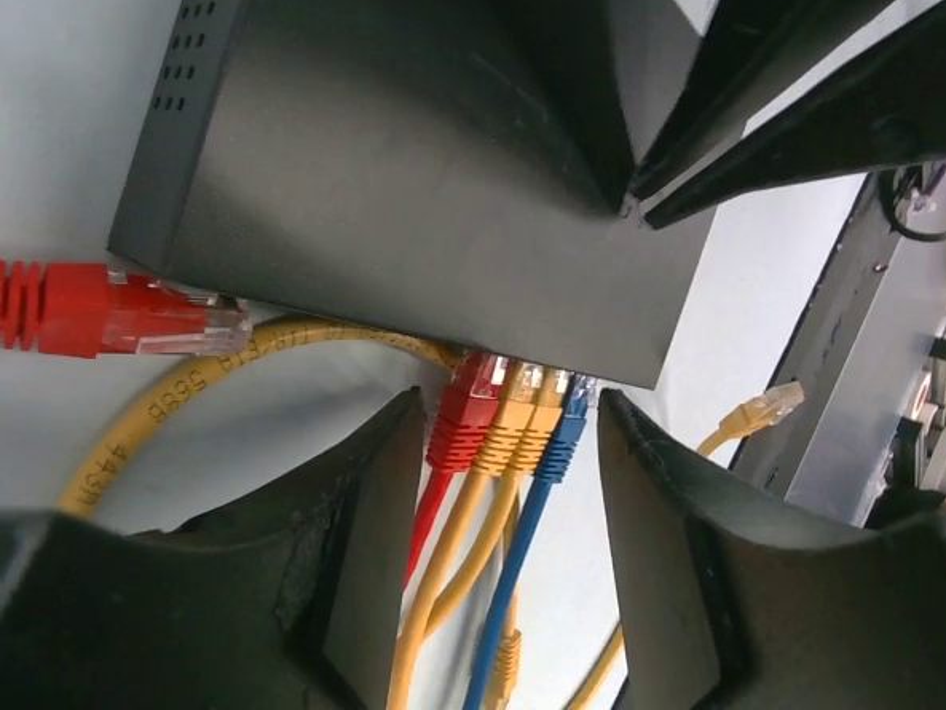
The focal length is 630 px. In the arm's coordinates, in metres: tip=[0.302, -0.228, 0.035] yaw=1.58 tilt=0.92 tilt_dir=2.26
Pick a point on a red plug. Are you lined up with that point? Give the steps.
Red plug: pixel (72, 310)
Spot straight below the gripper: (429, 371)
Error right in the image: about -0.078 m
Error up in the image: about 0.040 m
Image right, in the arm's axes = (cos(yaw), sin(yaw)) = (cos(1.58), sin(1.58)) = (-0.009, 1.000)
Image up, in the arm's axes = (-sin(yaw), cos(yaw)) = (-1.000, -0.009)
Move = error right * image right + error up * image up = -0.078 * (-0.009, 1.000) + 0.040 * (-1.000, -0.009) = (-0.039, -0.078) m
New position = tip + move = (0.302, -0.228) + (-0.039, -0.078) = (0.263, -0.306) m
Length of the move = sqrt((-0.039)^2 + (-0.078)^2) = 0.087 m
Lined up (within 0.02 m)? 0.087 >= 0.02, so no
